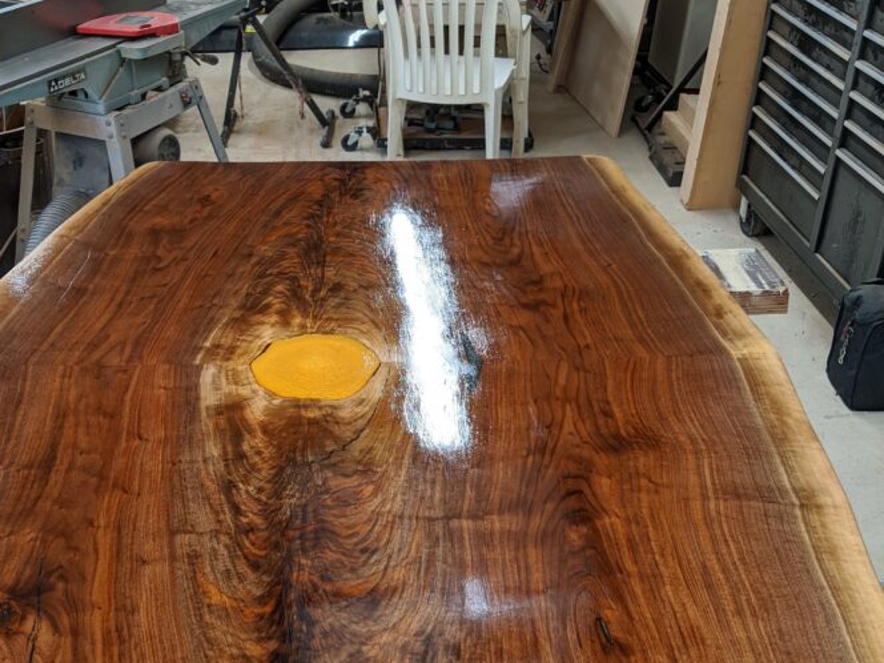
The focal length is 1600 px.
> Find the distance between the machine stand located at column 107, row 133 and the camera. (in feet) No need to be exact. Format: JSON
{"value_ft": 14}
